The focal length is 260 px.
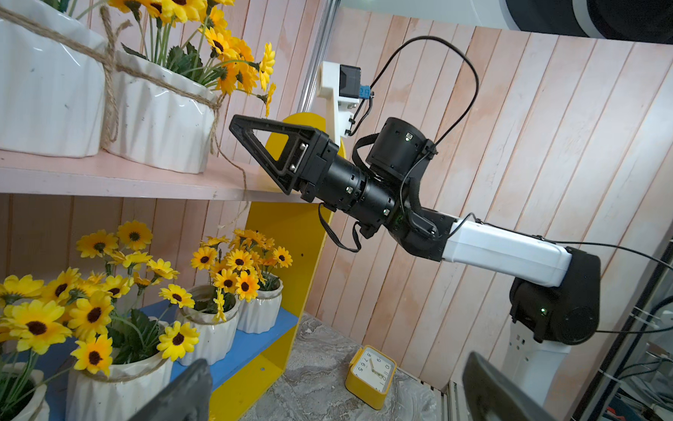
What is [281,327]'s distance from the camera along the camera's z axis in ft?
1.646

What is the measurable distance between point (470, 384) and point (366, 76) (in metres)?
0.871

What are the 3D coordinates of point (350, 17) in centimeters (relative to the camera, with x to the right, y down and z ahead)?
(4.5, -57.9, 84.5)

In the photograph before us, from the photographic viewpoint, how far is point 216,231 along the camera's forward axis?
746 mm

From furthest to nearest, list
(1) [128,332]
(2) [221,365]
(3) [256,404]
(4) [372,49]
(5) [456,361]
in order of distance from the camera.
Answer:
1. (4) [372,49]
2. (5) [456,361]
3. (3) [256,404]
4. (2) [221,365]
5. (1) [128,332]

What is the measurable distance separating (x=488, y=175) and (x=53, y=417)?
2.922ft

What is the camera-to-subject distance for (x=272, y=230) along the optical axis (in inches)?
22.12

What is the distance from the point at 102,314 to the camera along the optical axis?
0.222m

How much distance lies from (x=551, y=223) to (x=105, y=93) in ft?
2.850

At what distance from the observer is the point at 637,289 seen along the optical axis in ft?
1.959

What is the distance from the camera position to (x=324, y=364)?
64.2cm

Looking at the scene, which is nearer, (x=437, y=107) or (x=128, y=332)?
(x=128, y=332)

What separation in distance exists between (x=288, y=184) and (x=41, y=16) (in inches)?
6.80

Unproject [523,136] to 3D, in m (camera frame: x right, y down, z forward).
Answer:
(0.493, -0.181, 0.677)

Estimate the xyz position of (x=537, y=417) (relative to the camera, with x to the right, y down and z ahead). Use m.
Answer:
(0.052, 0.050, 0.063)

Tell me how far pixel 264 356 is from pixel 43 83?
22.81 inches

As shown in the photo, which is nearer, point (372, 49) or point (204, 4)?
point (204, 4)

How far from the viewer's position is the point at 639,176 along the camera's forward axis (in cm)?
59.5

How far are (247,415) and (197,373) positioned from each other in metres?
0.508

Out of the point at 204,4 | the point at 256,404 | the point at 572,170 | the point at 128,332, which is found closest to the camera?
the point at 204,4

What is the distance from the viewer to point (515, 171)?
685 mm

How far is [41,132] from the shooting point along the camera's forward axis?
0.510 ft

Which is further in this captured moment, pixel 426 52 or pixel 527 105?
pixel 426 52
